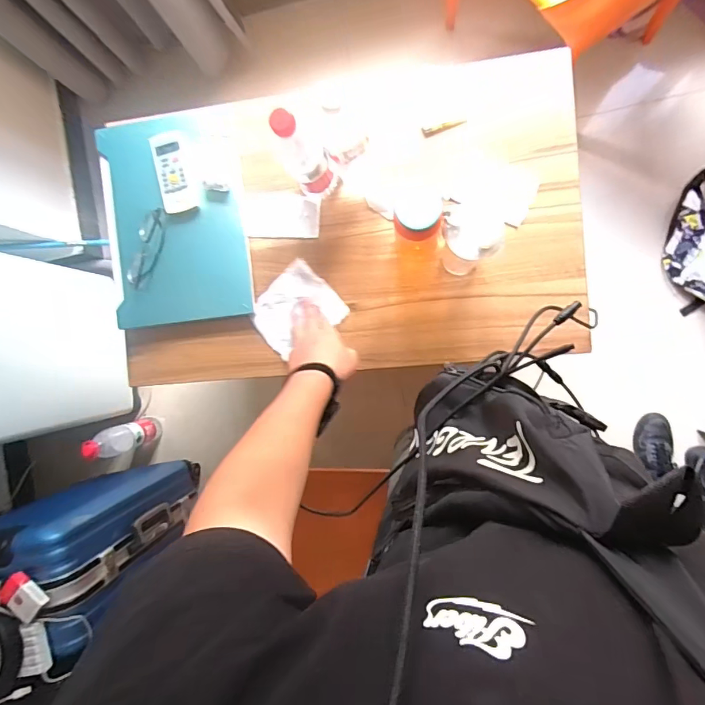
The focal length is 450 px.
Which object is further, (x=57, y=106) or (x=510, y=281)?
(x=57, y=106)

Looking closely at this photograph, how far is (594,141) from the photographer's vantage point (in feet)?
4.888

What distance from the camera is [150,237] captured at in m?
0.775

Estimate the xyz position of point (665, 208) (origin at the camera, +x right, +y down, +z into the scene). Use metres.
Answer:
(0.976, -0.449, 1.388)

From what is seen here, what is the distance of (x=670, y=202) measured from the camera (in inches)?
54.24

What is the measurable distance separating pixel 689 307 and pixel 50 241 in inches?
81.54

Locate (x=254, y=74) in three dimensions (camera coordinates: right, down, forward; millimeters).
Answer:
(-351, -994, 1592)

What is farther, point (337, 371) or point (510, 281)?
point (510, 281)

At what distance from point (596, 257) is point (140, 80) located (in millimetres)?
1753

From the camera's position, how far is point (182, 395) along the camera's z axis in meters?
1.673

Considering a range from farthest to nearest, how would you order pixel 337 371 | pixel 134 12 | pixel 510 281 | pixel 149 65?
pixel 149 65
pixel 134 12
pixel 510 281
pixel 337 371

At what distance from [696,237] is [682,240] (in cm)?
3.6

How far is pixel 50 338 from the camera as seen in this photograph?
4.610 feet

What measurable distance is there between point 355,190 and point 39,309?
1124 mm

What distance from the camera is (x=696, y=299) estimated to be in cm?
136.6

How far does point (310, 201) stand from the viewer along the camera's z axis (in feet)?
2.501

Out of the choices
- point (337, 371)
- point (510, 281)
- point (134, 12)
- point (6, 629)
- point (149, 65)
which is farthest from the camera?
point (149, 65)

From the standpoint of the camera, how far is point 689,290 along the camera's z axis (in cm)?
136.1

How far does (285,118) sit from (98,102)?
1503 mm

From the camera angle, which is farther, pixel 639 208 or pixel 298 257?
pixel 639 208

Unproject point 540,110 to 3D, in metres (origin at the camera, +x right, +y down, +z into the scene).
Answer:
(0.304, -0.391, 0.718)

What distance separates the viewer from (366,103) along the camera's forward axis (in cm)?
75.1

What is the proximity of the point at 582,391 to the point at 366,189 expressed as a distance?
3.952 ft
